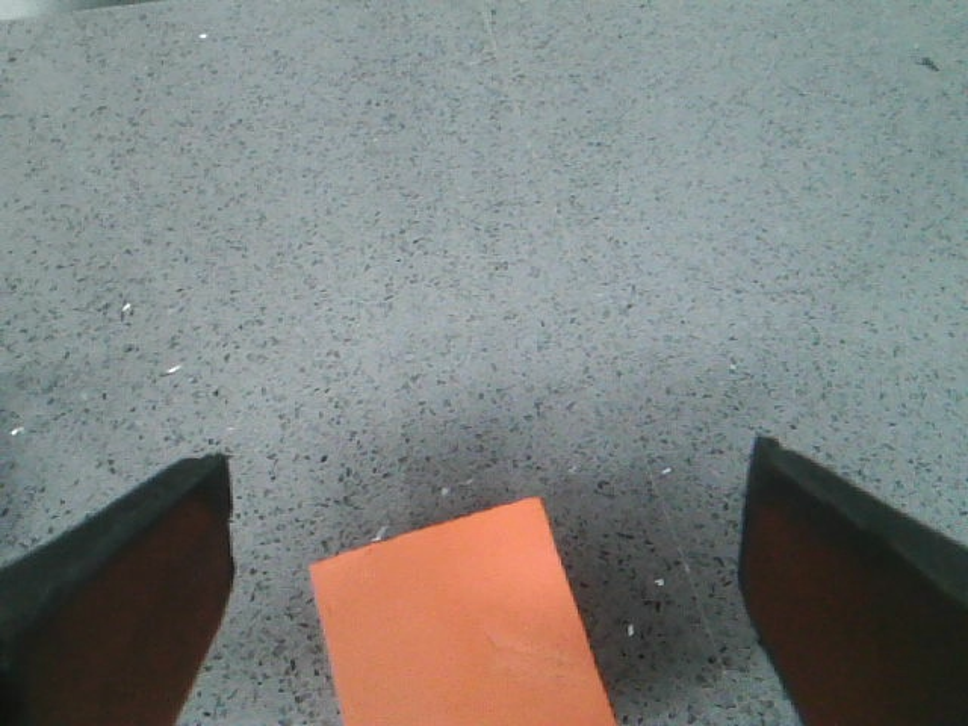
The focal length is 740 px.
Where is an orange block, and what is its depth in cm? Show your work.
Position in the image: (451, 620)
Edge pixels: (336, 680), (577, 609)
Size in pixels = sqrt((577 - 336)^2 + (680 - 609)^2) = 251 px
True size: about 5.7 cm
Depth = focal length * true size / size in pixels = 740 * 5.7 / 251 = 16.8 cm
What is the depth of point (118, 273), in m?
0.284
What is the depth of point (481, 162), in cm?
32.1
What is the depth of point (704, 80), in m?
0.353
